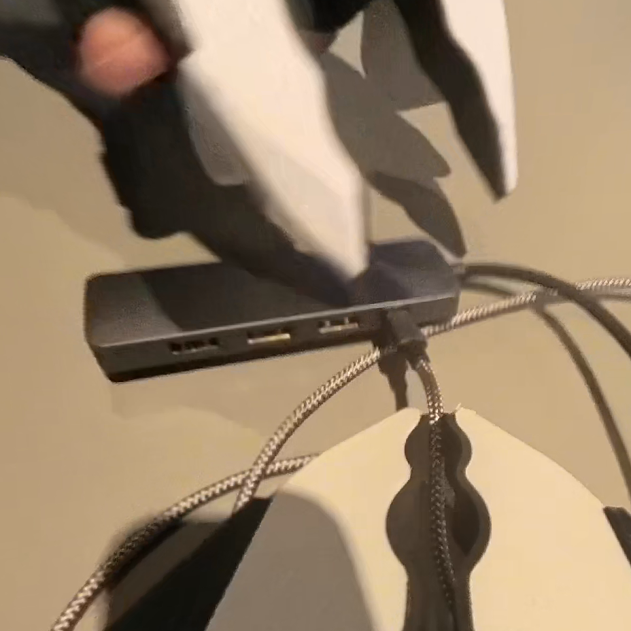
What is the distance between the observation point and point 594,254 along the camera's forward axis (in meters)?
0.21

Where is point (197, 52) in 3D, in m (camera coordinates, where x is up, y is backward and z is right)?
(0.049, -0.135, -0.021)

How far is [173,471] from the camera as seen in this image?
0.527ft

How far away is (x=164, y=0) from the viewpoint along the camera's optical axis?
13.4 cm

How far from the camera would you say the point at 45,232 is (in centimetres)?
20.7

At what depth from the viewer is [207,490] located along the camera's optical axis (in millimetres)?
154

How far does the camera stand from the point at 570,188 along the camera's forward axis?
229 mm

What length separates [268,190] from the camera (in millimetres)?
144

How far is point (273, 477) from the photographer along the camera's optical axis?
160 millimetres

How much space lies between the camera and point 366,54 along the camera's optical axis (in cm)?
21.0
